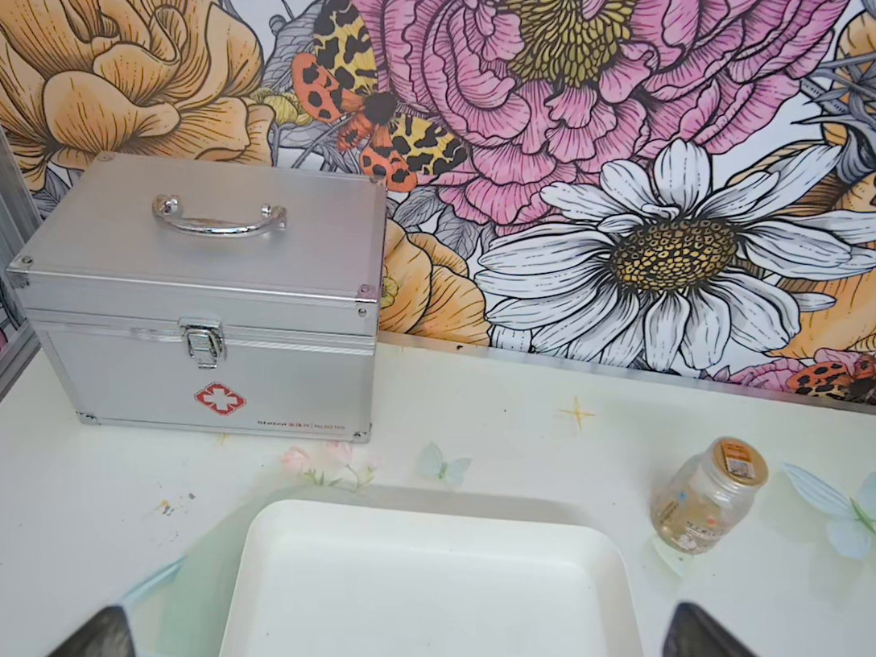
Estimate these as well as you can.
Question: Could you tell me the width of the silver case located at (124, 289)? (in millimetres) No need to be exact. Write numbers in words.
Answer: two hundred forty-eight millimetres

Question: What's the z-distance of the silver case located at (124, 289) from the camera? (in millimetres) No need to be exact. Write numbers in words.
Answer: three hundred seventy-four millimetres

